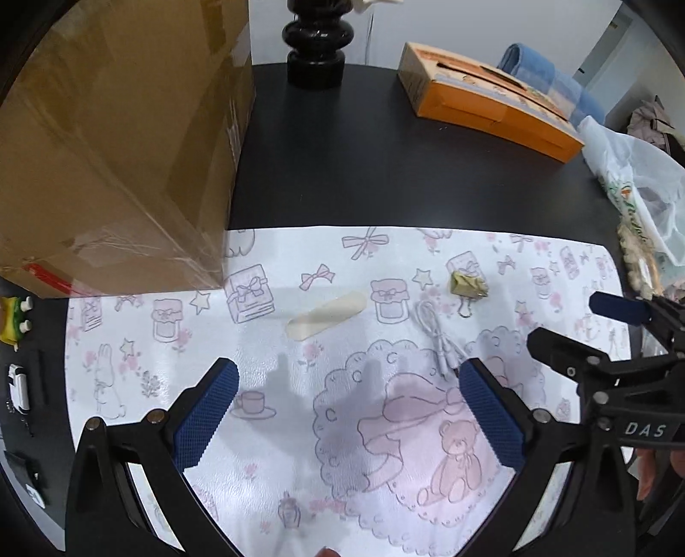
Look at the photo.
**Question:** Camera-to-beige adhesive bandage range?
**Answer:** 19.5 centimetres.

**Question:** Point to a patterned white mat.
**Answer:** (x=385, y=257)

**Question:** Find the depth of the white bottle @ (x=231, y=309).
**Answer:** Not visible.

